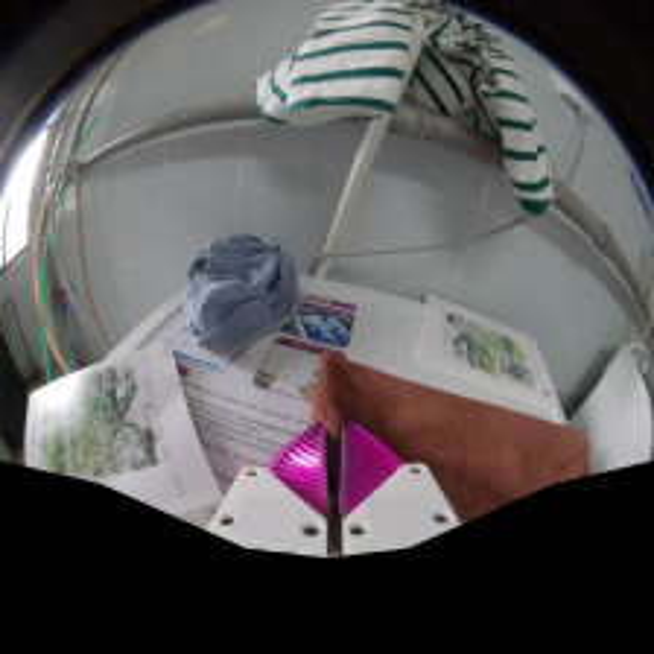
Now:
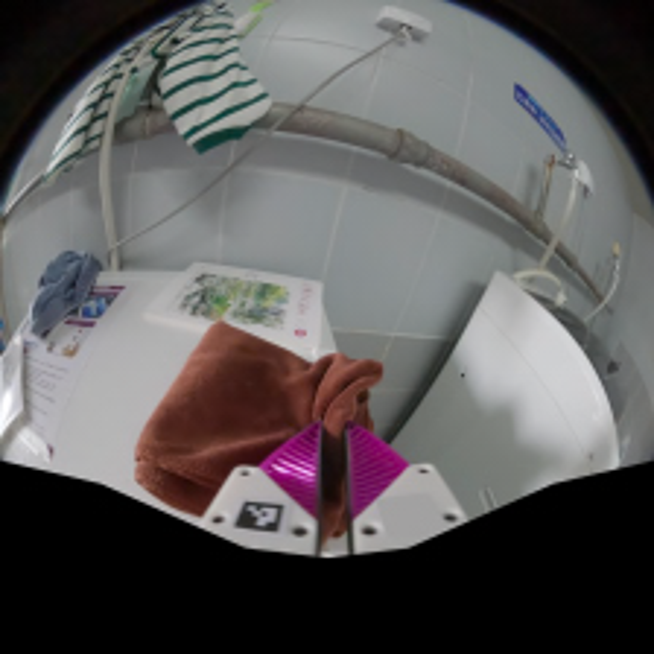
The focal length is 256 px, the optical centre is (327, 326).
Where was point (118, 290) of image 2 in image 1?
[349, 310]
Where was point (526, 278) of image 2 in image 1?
[633, 349]
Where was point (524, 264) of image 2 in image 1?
[632, 335]
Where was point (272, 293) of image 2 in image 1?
[514, 348]
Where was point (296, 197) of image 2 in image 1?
[529, 256]
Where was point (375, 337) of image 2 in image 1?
hidden
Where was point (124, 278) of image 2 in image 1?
[347, 294]
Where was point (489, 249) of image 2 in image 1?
[617, 321]
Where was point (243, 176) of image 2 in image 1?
[494, 222]
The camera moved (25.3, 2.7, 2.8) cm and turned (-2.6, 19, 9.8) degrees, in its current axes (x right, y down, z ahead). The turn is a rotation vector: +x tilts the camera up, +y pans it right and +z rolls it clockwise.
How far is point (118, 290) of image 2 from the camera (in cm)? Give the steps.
Same point in image 1: (349, 310)
Lens distortion: too large to triangulate
Depth by eye: about 30.6 cm
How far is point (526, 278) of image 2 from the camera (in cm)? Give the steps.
Same point in image 1: (633, 349)
Lens distortion: too large to triangulate
Depth by eye: about 47.7 cm
